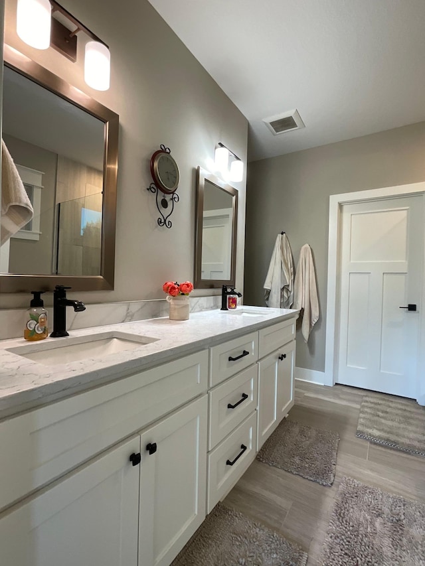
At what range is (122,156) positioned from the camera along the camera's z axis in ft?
4.59

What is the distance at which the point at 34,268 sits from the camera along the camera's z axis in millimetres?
1053

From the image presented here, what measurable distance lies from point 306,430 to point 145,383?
1698mm

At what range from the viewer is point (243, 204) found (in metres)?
2.54

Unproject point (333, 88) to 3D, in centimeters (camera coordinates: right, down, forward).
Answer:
(96, -155, 214)

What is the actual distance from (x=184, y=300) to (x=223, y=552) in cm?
110

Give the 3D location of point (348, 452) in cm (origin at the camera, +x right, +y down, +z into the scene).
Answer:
(90, 112, 178)

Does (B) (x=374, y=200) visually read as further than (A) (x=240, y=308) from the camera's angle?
Yes

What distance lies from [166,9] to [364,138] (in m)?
2.24

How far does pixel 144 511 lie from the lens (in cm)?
83

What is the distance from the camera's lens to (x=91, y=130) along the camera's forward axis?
1.25m

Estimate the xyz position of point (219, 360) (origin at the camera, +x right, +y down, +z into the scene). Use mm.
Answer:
(31, 340, 1177)

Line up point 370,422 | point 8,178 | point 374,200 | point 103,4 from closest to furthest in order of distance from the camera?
point 8,178 < point 103,4 < point 370,422 < point 374,200

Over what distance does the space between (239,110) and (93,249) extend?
2010 millimetres

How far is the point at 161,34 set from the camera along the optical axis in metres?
1.62

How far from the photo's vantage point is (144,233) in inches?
60.3

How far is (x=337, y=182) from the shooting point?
9.64 feet

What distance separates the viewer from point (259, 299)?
3.38 meters

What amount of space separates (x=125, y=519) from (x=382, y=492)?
4.62 feet

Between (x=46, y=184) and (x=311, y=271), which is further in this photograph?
(x=311, y=271)

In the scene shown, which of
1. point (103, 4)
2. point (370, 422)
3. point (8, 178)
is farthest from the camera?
point (370, 422)

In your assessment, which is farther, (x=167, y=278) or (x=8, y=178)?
(x=167, y=278)

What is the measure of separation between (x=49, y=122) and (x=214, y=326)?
114 centimetres
